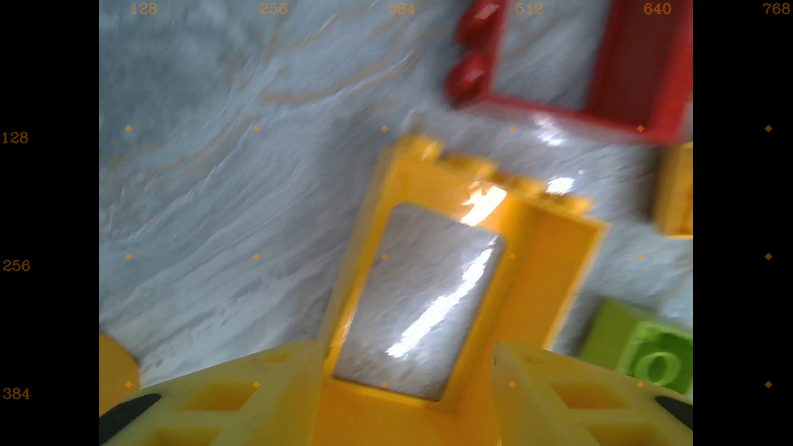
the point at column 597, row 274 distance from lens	14 cm
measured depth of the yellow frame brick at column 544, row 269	12 cm
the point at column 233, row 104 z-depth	11 cm
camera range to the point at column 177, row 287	12 cm
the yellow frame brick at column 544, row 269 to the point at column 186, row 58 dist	13 cm
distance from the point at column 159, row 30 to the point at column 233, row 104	3 cm
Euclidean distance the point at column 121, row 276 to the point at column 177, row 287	2 cm
